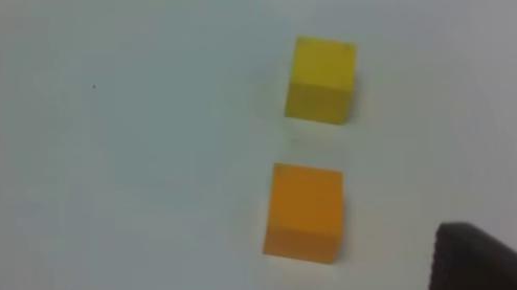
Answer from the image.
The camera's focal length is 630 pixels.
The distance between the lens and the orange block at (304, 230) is 346 millimeters.
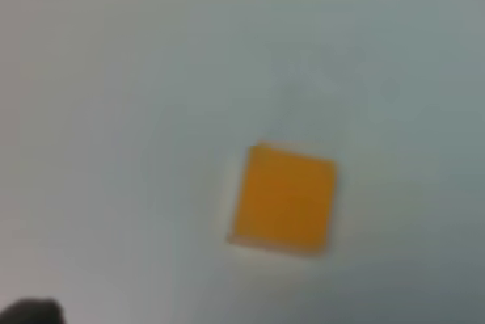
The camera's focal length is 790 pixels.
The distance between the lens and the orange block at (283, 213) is 348 millimeters.
